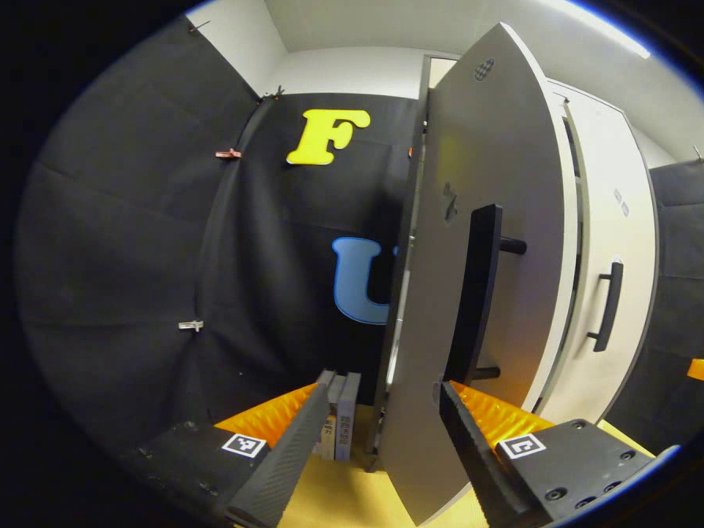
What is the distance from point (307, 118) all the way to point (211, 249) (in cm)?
71.2

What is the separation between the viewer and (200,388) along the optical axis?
0.758 metres

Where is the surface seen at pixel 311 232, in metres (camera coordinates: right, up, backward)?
(-0.145, 0.124, -0.868)

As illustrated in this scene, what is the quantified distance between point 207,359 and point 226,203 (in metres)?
0.670

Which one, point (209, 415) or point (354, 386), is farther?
point (209, 415)

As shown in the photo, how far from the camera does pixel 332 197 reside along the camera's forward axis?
0.872 meters

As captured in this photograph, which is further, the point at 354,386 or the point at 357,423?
the point at 357,423

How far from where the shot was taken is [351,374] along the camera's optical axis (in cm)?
60.1

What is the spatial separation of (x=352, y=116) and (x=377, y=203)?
0.476m

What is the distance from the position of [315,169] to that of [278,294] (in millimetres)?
534

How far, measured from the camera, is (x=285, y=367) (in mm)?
853

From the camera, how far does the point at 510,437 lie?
0.203ft

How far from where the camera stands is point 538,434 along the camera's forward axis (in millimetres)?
53

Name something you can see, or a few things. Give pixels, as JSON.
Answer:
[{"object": "wooden table", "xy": [340, 492]}]

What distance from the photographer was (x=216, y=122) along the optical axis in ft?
2.340

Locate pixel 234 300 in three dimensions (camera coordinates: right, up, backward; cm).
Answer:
(-43.6, -14.6, -84.4)

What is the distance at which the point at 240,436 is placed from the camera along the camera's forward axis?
71 mm

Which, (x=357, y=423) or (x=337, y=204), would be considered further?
(x=337, y=204)
